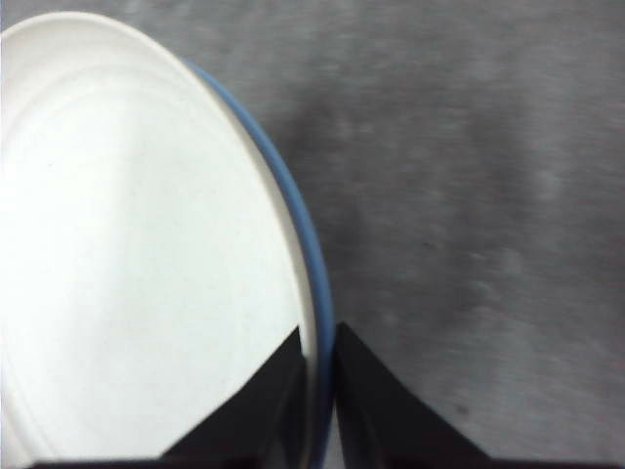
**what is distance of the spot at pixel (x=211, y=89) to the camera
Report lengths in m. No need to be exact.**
0.13 meters

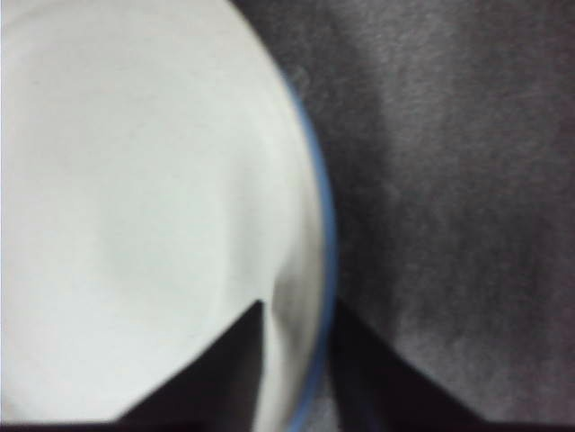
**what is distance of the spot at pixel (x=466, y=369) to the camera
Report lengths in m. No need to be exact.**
0.12 meters

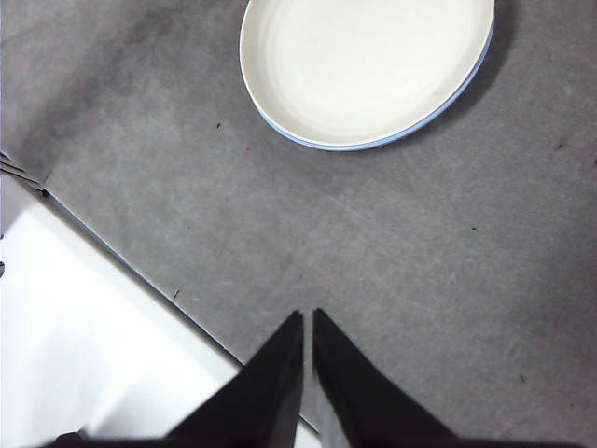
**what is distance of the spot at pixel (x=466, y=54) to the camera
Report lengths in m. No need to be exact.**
0.31 meters

